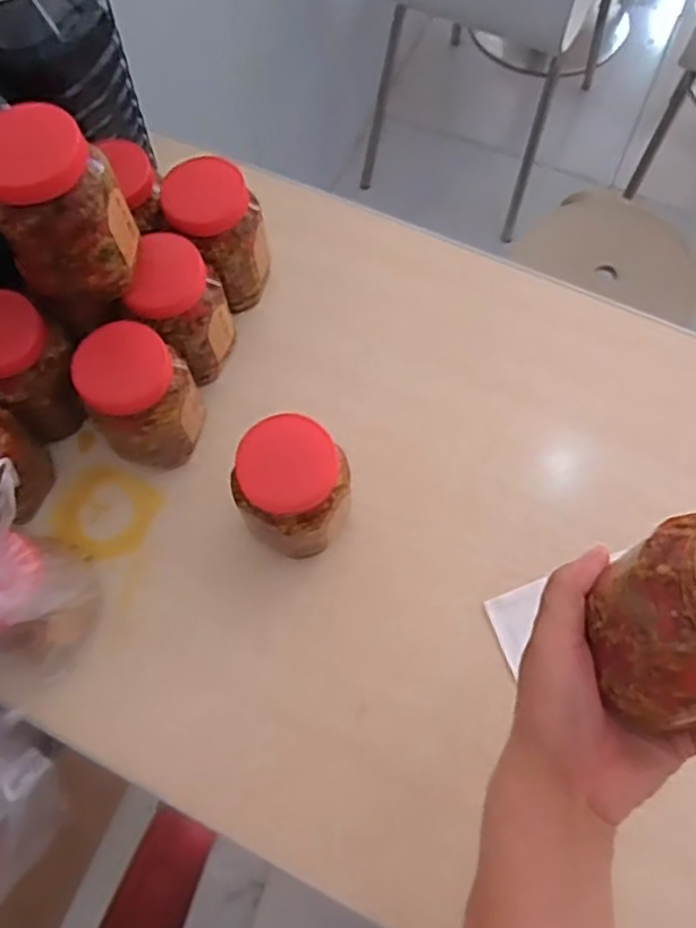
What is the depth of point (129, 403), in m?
0.547
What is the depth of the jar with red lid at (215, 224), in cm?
64.1
